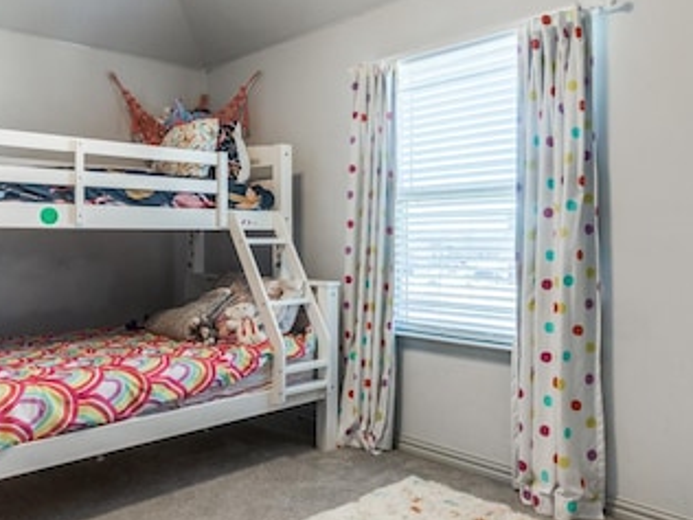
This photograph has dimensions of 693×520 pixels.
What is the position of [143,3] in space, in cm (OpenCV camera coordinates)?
(-123, -157, 393)

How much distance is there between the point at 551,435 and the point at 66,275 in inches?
117

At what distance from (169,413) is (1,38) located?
8.19 ft

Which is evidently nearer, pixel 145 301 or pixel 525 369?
pixel 525 369

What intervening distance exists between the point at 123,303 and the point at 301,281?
157cm

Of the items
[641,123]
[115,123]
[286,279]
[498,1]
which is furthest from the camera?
[115,123]

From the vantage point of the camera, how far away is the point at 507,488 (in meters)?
2.81

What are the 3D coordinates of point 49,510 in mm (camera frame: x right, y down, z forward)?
(-1179, 990, 2683)

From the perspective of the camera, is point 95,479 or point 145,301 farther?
point 145,301

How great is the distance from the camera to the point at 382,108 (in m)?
3.21

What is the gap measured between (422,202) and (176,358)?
1.36 metres

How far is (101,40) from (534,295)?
3109 mm

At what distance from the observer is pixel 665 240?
2.35m

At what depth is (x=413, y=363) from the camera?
128 inches

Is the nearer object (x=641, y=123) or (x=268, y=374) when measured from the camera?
(x=641, y=123)

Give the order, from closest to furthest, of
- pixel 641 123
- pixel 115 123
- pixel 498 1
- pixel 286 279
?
pixel 641 123 < pixel 498 1 < pixel 286 279 < pixel 115 123

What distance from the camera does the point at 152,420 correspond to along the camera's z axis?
2624 mm

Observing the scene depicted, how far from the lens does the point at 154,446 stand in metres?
3.43

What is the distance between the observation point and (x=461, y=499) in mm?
2669

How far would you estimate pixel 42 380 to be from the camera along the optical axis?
2401 mm

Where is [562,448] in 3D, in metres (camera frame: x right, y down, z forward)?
(0.84, 0.72, 2.51)

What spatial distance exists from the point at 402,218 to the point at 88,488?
1880 mm

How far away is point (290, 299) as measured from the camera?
3.18m
